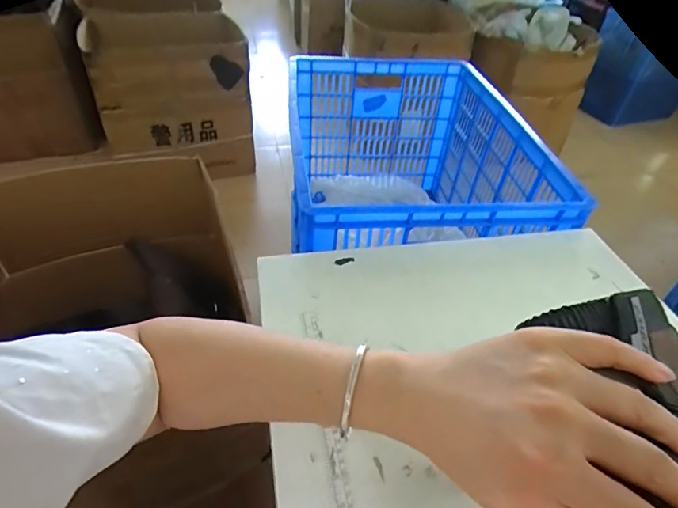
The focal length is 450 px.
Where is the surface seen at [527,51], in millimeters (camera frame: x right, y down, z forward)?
(796, -856, 1877)

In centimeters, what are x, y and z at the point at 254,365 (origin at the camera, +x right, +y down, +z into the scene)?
(-5.8, 7.7, 30.6)

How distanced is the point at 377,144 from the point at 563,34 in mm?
1536

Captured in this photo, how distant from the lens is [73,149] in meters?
1.942

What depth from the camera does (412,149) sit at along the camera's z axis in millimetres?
1312

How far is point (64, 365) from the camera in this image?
26.5cm

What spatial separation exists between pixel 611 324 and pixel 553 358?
0.060 metres

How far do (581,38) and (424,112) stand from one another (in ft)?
4.879

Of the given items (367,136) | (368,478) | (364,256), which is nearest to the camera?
(368,478)

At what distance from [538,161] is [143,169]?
0.840m

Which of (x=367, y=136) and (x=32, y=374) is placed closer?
(x=32, y=374)

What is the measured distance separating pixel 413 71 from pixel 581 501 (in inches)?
44.33

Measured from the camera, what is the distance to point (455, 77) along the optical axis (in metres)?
1.173

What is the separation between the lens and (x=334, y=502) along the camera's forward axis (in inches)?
15.88

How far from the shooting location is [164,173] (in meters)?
1.054

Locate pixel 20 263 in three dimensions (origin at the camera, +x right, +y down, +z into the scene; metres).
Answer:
(-0.759, 0.022, 1.064)

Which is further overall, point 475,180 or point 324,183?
point 324,183

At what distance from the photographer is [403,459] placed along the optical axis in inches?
17.19

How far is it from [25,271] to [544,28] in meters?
2.376

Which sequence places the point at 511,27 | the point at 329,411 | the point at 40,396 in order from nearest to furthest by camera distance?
the point at 40,396
the point at 329,411
the point at 511,27

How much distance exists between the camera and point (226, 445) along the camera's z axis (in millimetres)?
704

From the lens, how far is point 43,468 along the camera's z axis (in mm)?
222
